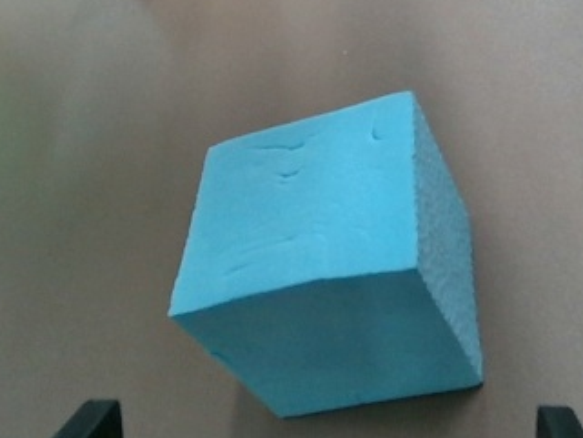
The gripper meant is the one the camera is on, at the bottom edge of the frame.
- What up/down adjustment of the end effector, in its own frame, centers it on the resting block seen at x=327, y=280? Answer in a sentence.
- Nudge it 3.4 centimeters up.
